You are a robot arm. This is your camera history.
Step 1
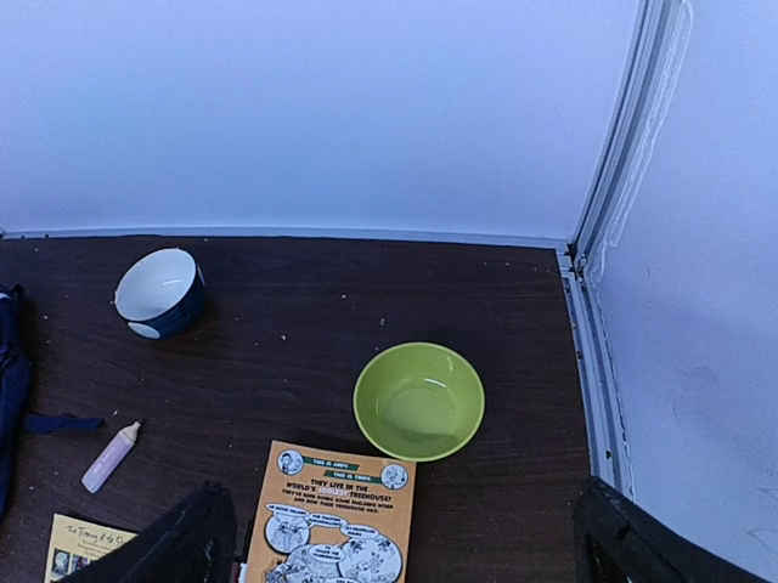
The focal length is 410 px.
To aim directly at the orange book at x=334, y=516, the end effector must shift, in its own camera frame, down.
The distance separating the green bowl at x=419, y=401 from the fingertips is 29.8 cm.
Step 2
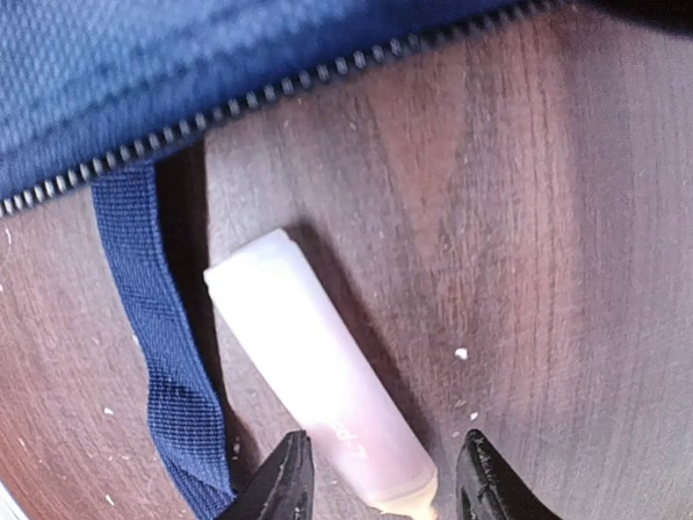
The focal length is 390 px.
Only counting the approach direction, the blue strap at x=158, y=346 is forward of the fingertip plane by 1.3 cm.
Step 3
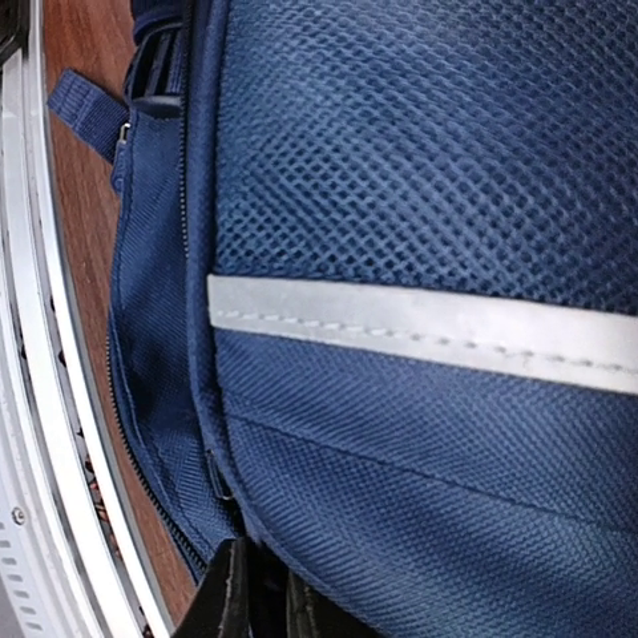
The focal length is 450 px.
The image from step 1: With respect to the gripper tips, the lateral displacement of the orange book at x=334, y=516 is 5.2 cm to the left.
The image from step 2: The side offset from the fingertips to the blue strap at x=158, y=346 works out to 6.3 cm to the left.
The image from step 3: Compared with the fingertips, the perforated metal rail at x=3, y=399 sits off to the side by 14.5 cm to the left.
